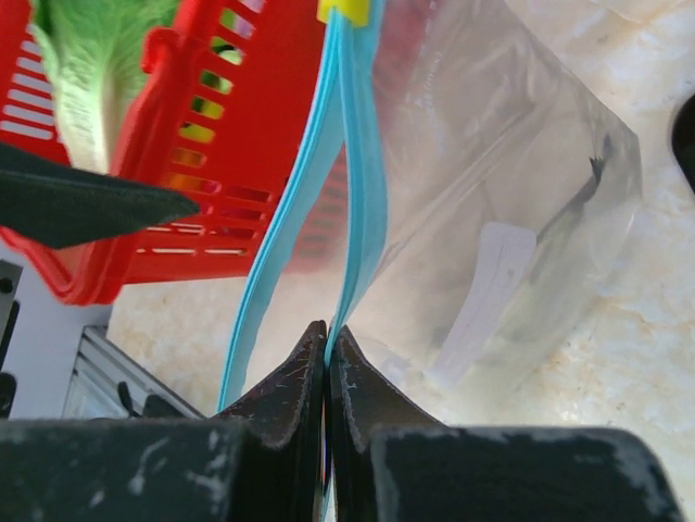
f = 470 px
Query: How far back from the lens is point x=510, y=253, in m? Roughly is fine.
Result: roughly 0.36 metres
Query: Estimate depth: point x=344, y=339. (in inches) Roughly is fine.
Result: roughly 5 inches
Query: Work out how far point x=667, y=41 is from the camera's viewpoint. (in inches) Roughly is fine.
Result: roughly 12 inches
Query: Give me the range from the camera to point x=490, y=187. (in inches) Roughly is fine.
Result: roughly 15 inches
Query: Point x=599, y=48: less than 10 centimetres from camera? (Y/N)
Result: N
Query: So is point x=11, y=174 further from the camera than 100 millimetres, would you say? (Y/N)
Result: Y
